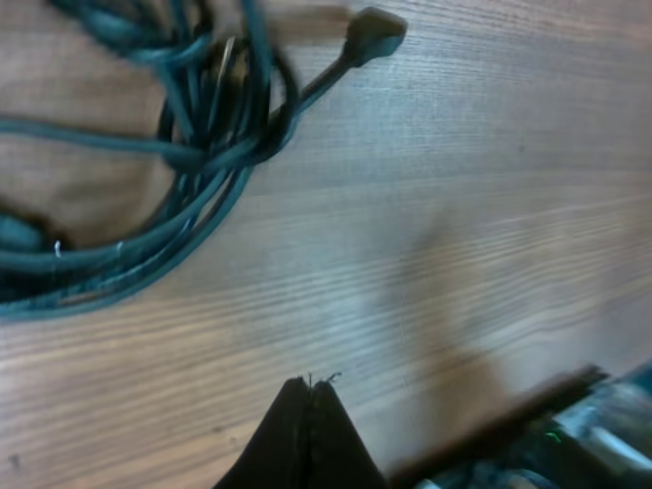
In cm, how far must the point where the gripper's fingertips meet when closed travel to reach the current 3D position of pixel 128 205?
11.8

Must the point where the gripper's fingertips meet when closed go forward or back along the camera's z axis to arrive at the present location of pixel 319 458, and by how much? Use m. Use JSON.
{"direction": "back", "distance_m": 0.033}

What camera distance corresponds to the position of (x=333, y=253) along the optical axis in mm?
240

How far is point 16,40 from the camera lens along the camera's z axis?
13.3 cm

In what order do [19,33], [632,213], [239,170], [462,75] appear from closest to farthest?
[19,33] → [239,170] → [462,75] → [632,213]

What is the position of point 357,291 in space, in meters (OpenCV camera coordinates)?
(0.019, 0.028, 0.262)

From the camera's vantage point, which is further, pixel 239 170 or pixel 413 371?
pixel 413 371

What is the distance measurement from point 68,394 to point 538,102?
0.306 m

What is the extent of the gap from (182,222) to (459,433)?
35.6cm

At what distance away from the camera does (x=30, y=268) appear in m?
0.162

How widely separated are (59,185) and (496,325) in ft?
1.086

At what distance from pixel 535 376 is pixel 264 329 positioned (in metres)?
0.348

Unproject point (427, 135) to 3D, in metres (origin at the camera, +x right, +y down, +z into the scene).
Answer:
(0.055, -0.059, 0.241)

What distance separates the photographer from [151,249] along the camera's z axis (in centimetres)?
18.4

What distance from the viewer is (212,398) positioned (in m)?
0.237

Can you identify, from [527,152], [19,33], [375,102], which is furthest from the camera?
[527,152]

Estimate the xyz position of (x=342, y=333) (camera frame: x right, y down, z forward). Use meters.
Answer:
(0.010, 0.055, 0.271)

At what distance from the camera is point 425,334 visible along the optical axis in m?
0.320

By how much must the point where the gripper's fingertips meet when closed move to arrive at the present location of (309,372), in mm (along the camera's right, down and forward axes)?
(-7, 45, 174)

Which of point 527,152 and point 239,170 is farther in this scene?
point 527,152

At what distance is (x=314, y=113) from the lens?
0.652ft

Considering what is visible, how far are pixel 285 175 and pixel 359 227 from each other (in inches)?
2.25

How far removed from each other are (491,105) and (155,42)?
188 mm

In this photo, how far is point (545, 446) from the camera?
0.433 meters

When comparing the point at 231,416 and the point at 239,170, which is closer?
the point at 239,170

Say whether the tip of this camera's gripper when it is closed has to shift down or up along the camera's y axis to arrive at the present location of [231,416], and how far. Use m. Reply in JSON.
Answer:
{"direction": "down", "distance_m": 0.064}

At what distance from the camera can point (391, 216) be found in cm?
25.2
